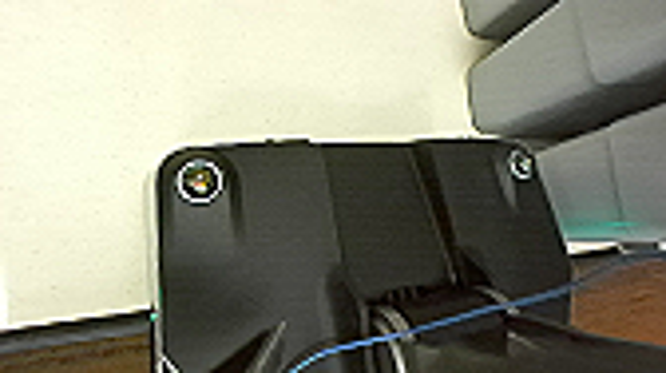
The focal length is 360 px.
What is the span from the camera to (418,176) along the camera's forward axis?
1.988 ft

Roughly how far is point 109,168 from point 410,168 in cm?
57.7

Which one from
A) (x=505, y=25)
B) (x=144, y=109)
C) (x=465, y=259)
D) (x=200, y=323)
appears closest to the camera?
(x=200, y=323)

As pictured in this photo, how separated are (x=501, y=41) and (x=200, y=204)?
0.946 m

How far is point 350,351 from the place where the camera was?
427 mm

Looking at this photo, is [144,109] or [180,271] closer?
[180,271]

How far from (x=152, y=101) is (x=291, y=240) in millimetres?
504

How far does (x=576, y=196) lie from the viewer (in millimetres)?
712

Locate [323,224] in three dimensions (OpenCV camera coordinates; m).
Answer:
(-0.013, 0.051, 0.489)

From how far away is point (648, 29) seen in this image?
0.627 m

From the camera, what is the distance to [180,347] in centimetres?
40.7

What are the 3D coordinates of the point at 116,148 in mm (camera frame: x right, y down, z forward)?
(-431, -75, 717)

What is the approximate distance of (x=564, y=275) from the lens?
0.615 m

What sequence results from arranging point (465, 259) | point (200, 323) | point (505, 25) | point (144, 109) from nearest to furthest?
point (200, 323) → point (465, 259) → point (144, 109) → point (505, 25)

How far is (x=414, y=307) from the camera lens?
0.420 meters

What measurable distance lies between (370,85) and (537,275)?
0.578 metres

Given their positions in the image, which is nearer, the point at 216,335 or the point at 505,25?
the point at 216,335

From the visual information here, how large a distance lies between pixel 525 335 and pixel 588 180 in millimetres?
458

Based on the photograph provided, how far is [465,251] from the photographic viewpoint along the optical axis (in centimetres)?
54.8

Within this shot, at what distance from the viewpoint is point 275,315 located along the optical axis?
0.436m

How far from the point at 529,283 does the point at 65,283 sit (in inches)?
31.10

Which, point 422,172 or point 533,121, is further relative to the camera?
point 533,121

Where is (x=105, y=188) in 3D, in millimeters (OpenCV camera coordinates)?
(-438, 4, 691)
